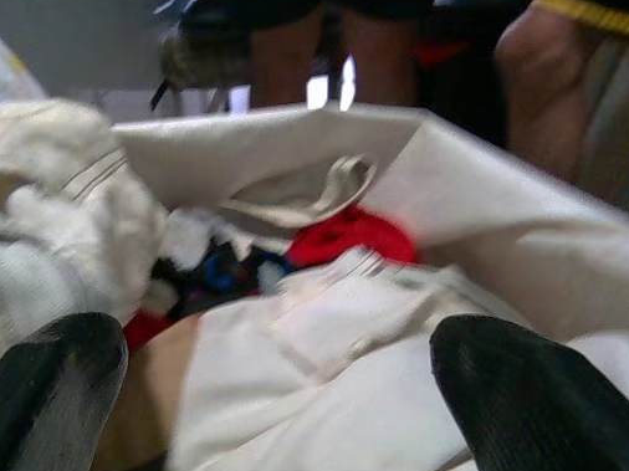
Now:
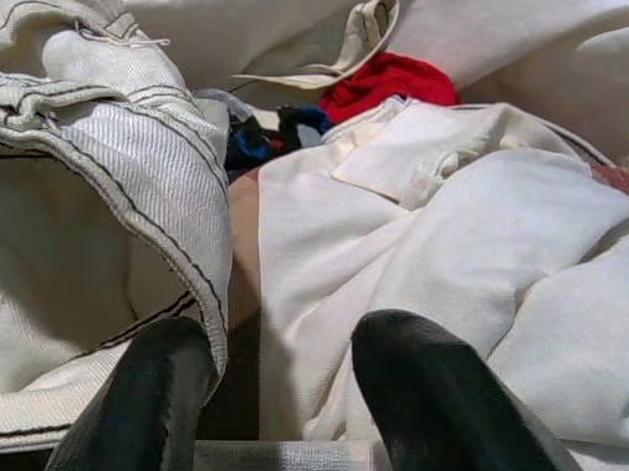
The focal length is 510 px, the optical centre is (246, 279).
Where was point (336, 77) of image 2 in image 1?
[311, 219]
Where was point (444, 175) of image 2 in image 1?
[354, 357]
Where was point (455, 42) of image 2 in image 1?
[420, 209]
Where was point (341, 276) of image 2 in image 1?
[241, 436]
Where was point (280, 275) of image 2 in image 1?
[197, 419]
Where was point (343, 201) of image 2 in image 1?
[265, 361]
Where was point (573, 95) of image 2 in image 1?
[513, 278]
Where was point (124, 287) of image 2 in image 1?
hidden
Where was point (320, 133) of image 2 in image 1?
[283, 273]
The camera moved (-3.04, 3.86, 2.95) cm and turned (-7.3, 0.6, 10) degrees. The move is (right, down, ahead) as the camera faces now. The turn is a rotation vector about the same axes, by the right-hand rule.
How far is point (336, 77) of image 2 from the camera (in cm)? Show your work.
In image 1: (311, 219)
Lens distortion: small
Without the rotation = (311, 219) rotated by (7.3, -0.6, -10) degrees = (290, 142)
Disparity in y = 142 − 77 = 65 px
Pixels from centre = 142 − 279 = -137 px
Depth = (focal length × move down − pixels from centre × move ahead) ÷ disparity = (510 × 3.86 − (-137) × 2.95) ÷ 65 = (1968.6 − (-404.15)) ÷ 65 = 2372.75 ÷ 65 = 36.5 cm
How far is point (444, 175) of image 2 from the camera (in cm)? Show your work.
In image 1: (354, 357)
Lens distortion: small
Without the rotation = (354, 357) rotated by (7.3, -0.6, -10) degrees = (354, 272)
Disparity in y = 272 − 175 = 97 px
Pixels from centre = 272 − 279 = -7 px
Depth = (focal length × move down − pixels from centre × move ahead) ÷ disparity = (510 × 3.86 − (-7) × 2.95) ÷ 97 = (1968.6 − (-20.65)) ÷ 97 = 1989.25 ÷ 97 = 20.5 cm
